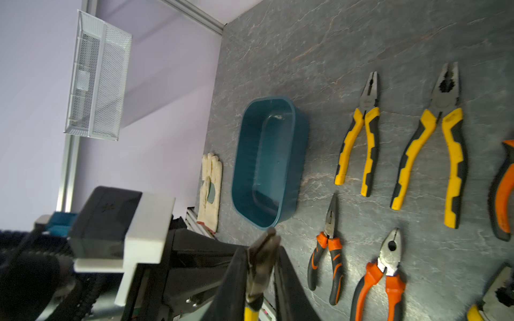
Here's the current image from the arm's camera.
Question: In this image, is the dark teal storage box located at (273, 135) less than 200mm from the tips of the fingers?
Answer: no

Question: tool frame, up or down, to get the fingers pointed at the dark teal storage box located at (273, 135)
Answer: down

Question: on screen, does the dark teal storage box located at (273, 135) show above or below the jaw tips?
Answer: above

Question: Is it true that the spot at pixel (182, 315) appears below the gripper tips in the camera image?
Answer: yes

